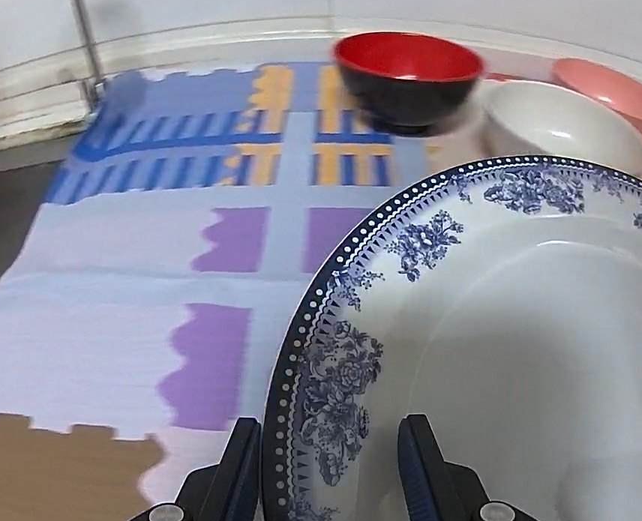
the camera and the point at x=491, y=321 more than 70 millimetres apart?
yes
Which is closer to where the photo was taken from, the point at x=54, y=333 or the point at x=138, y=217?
the point at x=54, y=333
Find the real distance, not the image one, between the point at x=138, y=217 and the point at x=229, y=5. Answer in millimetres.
about 258 millimetres
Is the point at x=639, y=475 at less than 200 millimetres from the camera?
yes
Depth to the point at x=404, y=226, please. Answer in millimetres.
about 146 millimetres
